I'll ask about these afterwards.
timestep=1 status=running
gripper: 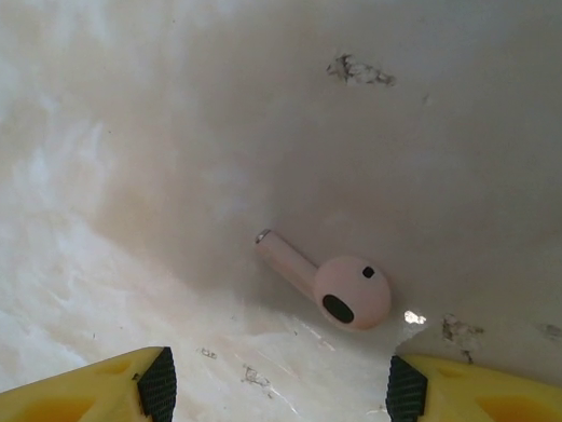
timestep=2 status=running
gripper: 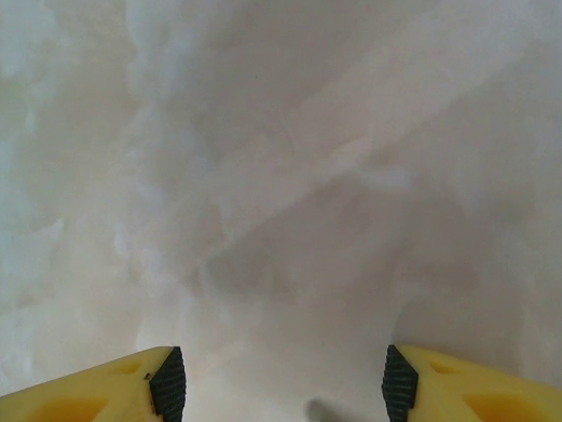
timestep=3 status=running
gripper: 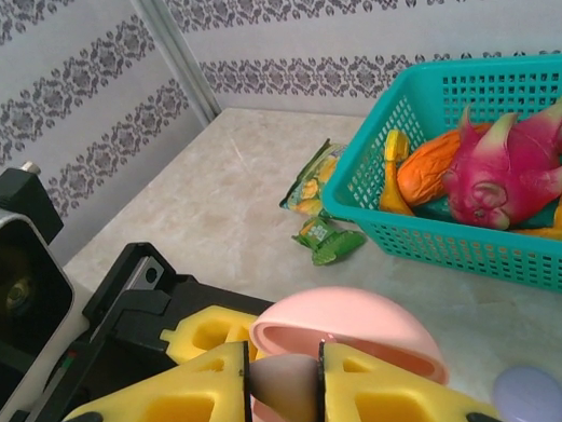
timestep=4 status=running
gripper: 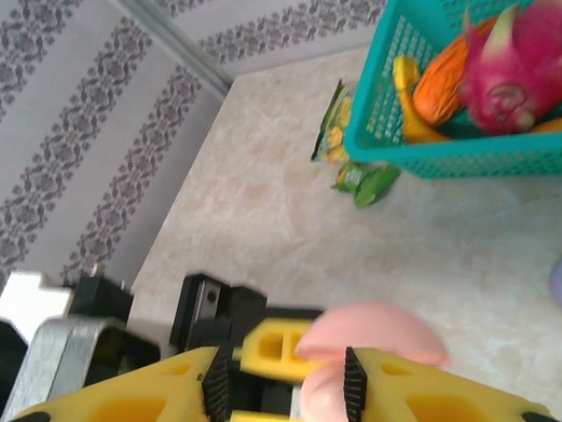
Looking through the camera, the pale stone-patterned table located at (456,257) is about 42 cm away.
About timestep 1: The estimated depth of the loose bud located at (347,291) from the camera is 9 cm.
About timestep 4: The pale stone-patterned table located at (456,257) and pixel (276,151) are 35 cm apart.
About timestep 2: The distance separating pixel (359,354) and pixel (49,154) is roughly 11 cm.
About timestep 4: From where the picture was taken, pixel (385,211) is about 50 cm away.
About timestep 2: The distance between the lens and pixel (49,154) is 13 cm.
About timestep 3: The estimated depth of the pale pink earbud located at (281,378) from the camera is 8 cm.
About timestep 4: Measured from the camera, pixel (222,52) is 85 cm away.
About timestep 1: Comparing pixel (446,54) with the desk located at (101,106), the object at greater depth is the desk located at (101,106).
